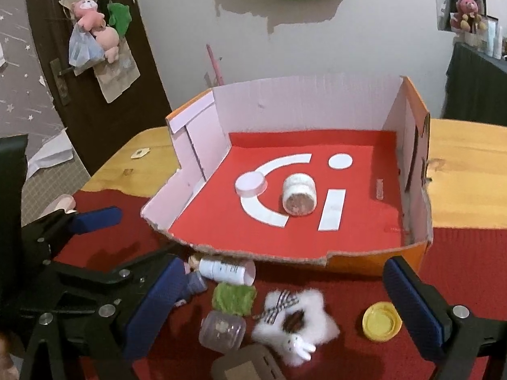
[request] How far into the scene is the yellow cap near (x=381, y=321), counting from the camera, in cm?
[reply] Estimated at 16.0 cm.
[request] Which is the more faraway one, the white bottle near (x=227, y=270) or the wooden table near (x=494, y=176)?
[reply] The more distant is the wooden table.
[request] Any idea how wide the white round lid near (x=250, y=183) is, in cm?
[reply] Maybe 3.8 cm.
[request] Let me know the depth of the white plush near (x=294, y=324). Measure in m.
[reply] It's 0.167 m away.
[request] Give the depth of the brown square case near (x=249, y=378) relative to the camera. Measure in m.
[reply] It's about 0.133 m away.
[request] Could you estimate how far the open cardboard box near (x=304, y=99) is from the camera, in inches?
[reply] Approximately 12.9 in.
